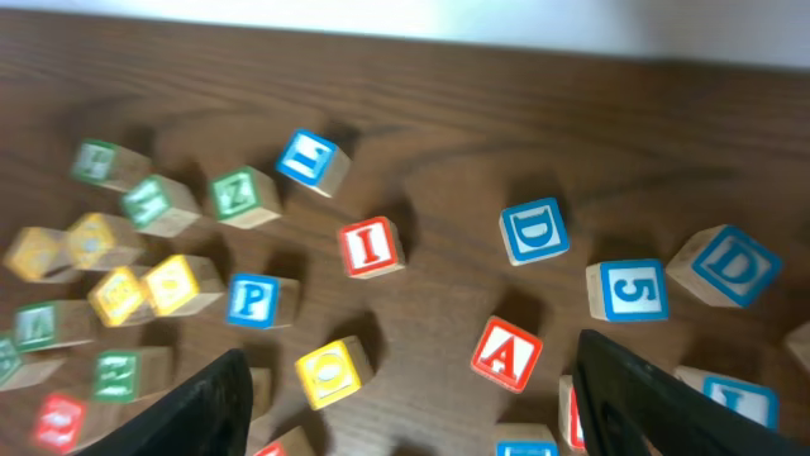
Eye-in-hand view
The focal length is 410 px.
If the cube seen at column 533, row 227 were nudged slightly to the right in the image, would the gap between it and the block seen at column 724, row 266 in the photo shrink?
Answer:
yes
Which side edge of the image is the cube seen at column 533, row 227 not nearer to than the block seen at column 724, row 266, right or left?
Answer:
right
